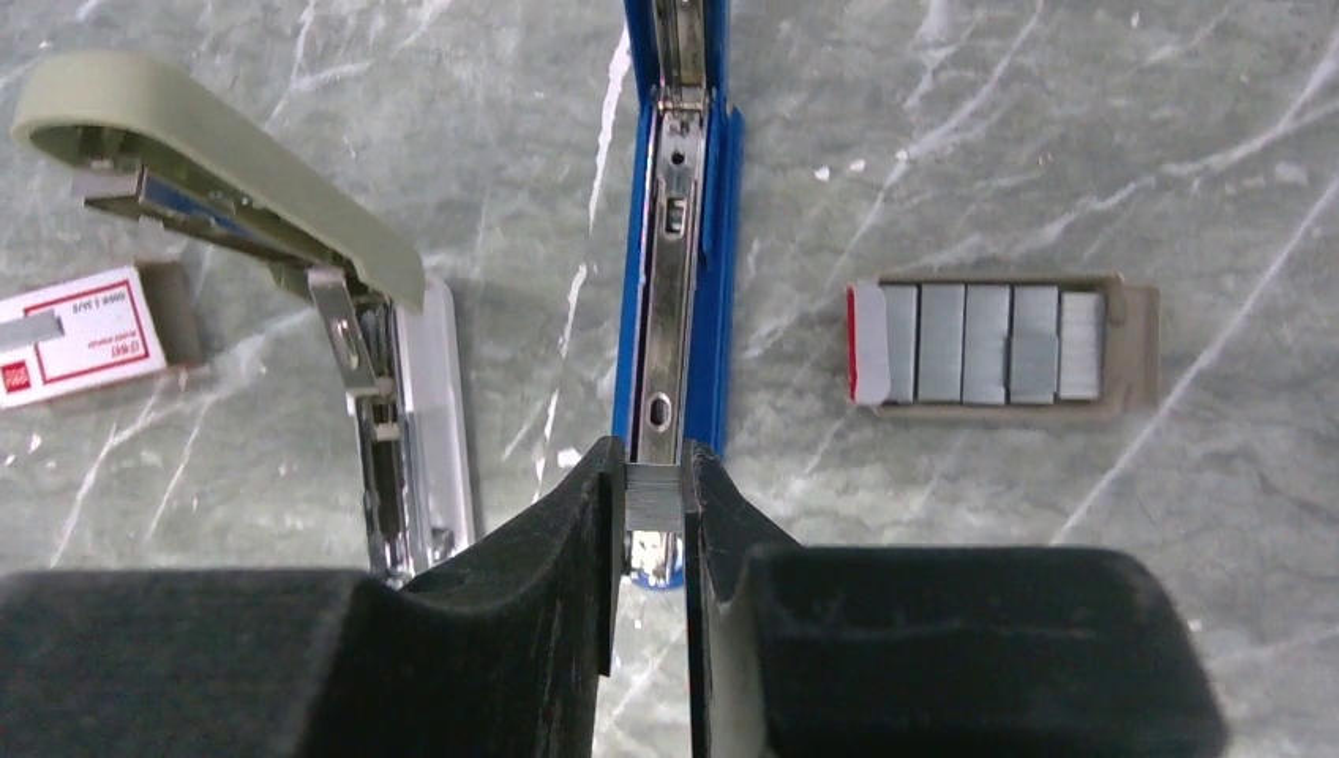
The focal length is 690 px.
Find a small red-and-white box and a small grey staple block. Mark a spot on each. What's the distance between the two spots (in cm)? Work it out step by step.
Small red-and-white box: pixel (100, 330), depth ≈ 22.9 cm
Small grey staple block: pixel (941, 296), depth ≈ 20.4 cm
Gap across the image ≈ 27.4 cm
Depth gap = 22.9 - 20.4 = 2.5 cm
Straight-line distance = √(gap across the image² + depth gap²) = √(27.4² + 2.5²) = 27.5 cm
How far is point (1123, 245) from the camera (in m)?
0.20
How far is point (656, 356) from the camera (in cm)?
19.4
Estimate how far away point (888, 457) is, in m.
0.22
